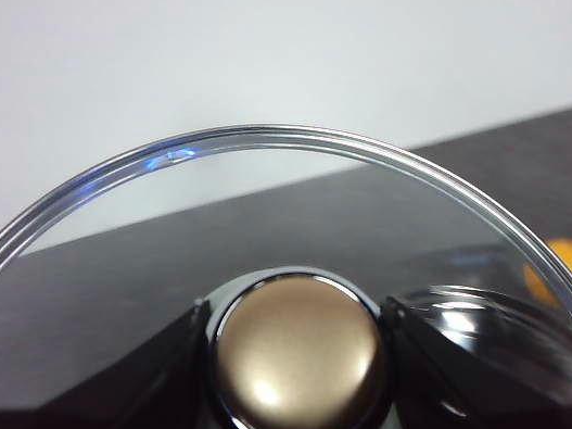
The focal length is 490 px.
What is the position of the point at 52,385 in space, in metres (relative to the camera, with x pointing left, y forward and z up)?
(0.256, 0.551, -0.188)

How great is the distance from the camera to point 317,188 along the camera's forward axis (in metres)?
0.847

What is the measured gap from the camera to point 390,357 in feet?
0.369

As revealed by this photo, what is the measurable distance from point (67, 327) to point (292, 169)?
0.445 meters

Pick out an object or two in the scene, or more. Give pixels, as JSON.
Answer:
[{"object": "glass lid", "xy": [266, 150]}]

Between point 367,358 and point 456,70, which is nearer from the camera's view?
point 367,358

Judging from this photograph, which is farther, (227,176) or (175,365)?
(227,176)

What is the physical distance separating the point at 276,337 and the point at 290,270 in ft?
0.070

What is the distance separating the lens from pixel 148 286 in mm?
680

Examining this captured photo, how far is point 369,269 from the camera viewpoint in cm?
66.0

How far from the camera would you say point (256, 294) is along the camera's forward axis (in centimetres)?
11.5

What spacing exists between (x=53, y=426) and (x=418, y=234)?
0.692 meters

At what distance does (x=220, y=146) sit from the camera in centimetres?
19.6

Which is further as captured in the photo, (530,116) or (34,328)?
(530,116)

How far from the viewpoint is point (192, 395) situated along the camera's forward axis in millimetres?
107

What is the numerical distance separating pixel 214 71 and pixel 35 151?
0.923 ft

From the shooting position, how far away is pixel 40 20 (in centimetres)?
62.7

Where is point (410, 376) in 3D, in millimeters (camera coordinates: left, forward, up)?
(-26, 102, -34)
